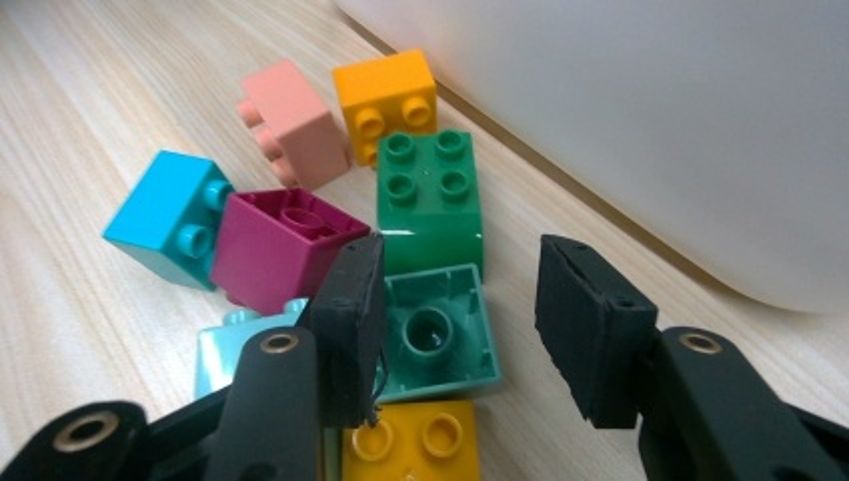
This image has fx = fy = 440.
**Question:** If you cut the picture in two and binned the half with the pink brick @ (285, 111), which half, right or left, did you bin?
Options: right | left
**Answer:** left

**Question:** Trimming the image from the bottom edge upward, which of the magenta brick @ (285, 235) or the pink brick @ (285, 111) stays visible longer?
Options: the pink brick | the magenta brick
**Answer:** the pink brick

